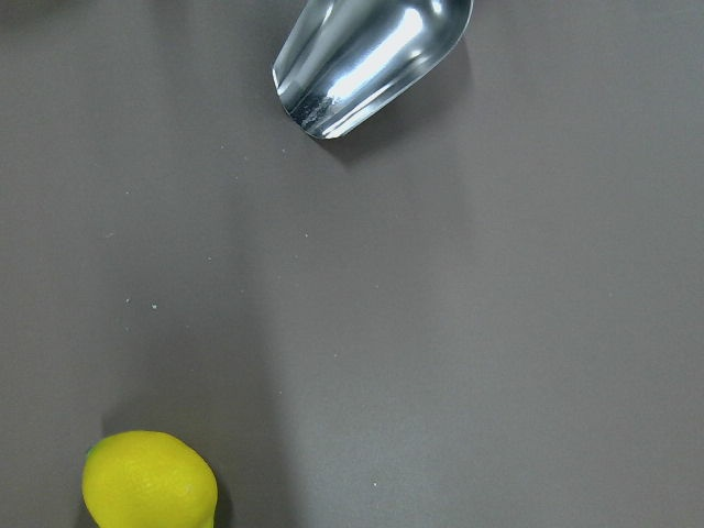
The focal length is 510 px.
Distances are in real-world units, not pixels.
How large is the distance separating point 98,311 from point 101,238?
5.3cm

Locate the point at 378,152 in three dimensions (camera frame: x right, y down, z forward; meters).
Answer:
(0.018, -0.079, 0.364)

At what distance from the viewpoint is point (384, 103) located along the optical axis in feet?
1.118

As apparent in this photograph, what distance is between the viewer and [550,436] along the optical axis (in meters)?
0.360

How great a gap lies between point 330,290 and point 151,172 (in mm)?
154

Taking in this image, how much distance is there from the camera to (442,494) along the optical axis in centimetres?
36.0

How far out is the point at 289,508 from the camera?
1.180ft

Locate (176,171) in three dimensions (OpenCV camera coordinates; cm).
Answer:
(-12.6, -6.5, 36.4)

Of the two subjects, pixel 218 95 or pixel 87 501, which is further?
pixel 218 95

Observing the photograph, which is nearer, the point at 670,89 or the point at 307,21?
the point at 307,21

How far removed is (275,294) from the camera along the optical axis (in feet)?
1.188

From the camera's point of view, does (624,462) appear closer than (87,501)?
No

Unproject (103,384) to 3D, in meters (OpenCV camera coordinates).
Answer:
(-0.177, 0.087, 0.361)

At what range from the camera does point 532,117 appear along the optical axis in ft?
1.193

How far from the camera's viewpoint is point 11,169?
0.364 meters

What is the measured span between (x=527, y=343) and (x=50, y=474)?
1.156ft

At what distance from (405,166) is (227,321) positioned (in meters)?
0.168

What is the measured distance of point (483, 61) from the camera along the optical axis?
365 mm

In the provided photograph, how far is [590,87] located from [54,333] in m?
0.421

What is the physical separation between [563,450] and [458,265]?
15.1 centimetres

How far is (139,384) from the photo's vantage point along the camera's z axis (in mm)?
361
